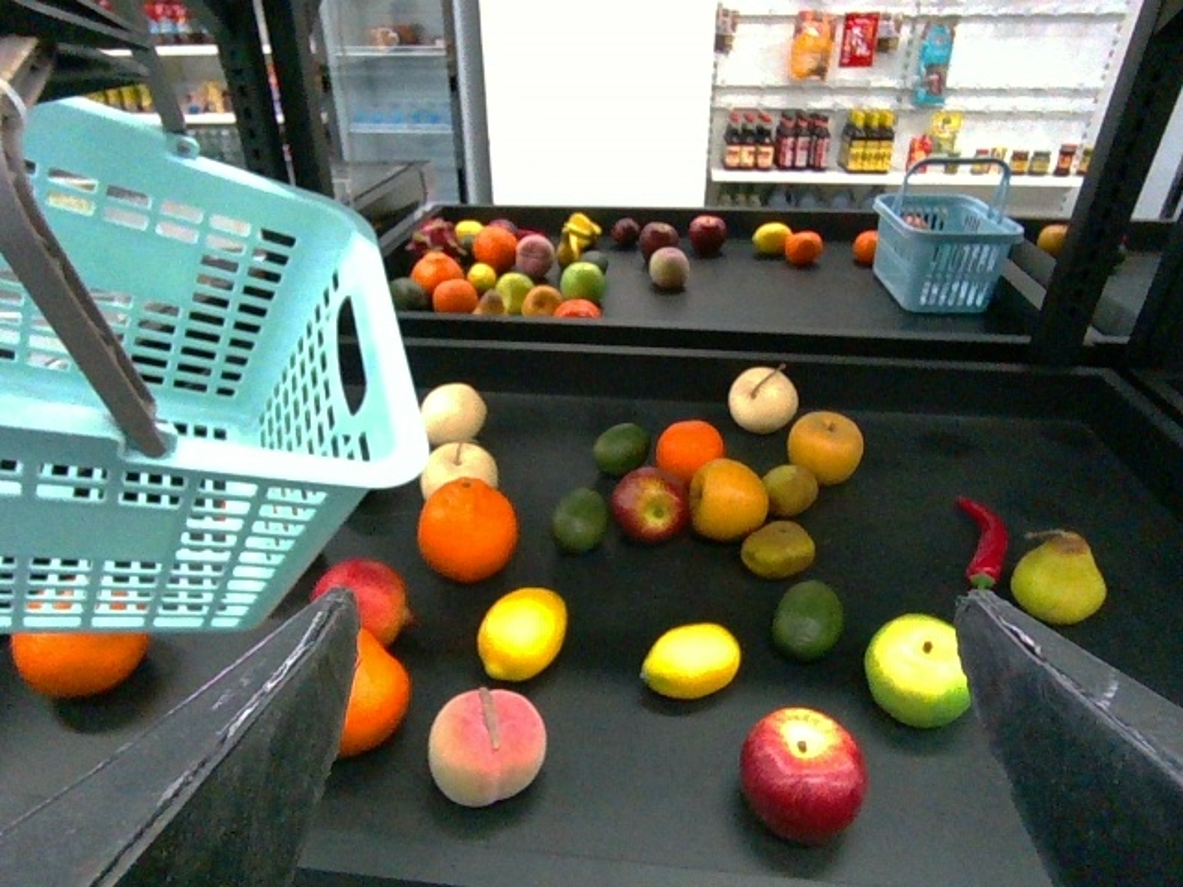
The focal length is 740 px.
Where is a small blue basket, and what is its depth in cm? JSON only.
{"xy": [945, 248], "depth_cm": 149.8}
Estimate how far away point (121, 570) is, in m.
0.39
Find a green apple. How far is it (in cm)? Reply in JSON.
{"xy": [915, 669], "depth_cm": 57.7}
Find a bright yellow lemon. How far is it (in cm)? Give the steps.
Position in the image: (692, 660)
Endpoints: (642, 662), (740, 662)
Apparent size = 740 - 642 = 98 px
Real size ≈ 8.3 cm
Depth = focal length × real size / apparent size = 740 × 8.3 / 98 = 62.7 cm
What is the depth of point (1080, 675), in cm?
8.0
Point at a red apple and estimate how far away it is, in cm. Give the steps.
Position in the image: (803, 773)
Endpoints: (759, 817), (847, 730)
Apparent size = √((847 - 759)² + (817 - 730)²) = 124 px
Real size ≈ 8.6 cm
Depth = focal length × real size / apparent size = 740 × 8.6 / 124 = 51.3 cm
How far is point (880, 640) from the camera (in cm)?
60.9
